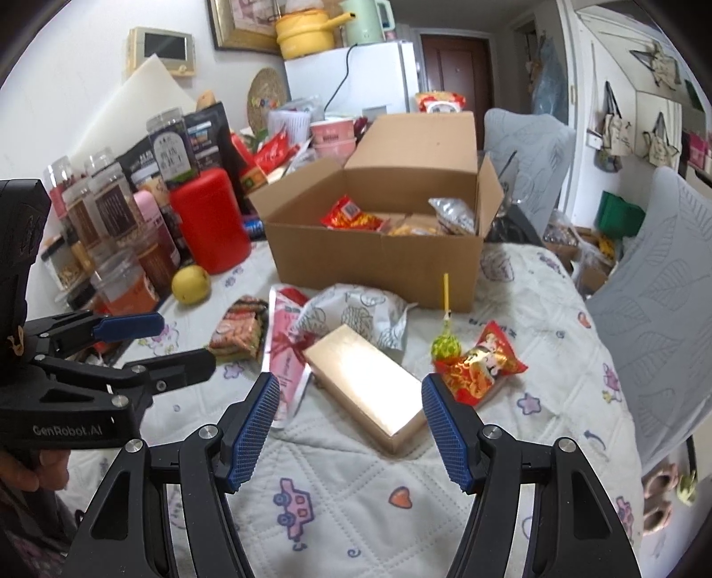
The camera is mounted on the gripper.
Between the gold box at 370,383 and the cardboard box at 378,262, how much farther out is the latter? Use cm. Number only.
7.4
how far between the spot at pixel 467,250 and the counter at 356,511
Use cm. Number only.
21.9
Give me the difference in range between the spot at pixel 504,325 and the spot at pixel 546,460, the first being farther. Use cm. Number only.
17.8
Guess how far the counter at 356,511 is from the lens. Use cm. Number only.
14.3
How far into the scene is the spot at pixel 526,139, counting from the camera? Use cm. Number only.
52.3
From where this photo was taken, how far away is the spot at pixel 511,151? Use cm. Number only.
58.7
